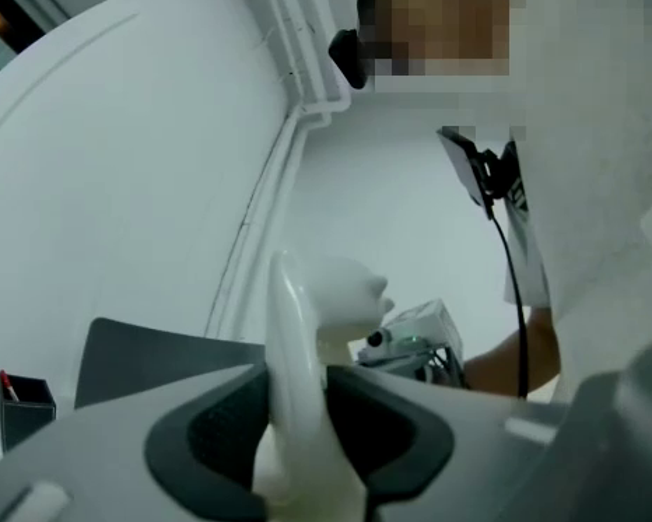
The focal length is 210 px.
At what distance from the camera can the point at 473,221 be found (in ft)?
3.991

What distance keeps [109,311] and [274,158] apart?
1156 millimetres

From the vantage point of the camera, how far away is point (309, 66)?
121.1 cm

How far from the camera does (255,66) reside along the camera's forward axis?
3.142ft

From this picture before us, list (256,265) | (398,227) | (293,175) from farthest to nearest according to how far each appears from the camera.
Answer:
(293,175) > (398,227) > (256,265)

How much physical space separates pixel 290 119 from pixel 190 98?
914 mm

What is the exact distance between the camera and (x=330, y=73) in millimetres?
1303

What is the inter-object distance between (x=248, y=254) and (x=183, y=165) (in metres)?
0.484

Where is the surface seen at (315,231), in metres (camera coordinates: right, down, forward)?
(-0.062, -0.180, 1.287)

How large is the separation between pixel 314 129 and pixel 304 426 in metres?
2.085

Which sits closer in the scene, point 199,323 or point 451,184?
point 199,323

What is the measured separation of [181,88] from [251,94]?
1.748ft

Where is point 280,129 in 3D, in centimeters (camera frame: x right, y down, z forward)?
(-29.8, -94.5, 134.0)

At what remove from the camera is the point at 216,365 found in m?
0.529

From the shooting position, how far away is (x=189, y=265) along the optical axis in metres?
0.715

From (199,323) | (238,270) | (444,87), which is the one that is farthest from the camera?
(444,87)

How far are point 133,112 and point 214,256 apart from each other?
641 mm

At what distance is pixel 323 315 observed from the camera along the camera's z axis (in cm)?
11.3

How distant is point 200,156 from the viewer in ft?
2.325

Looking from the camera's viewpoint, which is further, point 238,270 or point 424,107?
point 424,107

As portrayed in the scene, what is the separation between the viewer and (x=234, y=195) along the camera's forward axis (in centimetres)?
94.9

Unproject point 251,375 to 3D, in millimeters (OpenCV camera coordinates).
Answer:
(-34, 55, 89)

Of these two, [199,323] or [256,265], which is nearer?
[199,323]
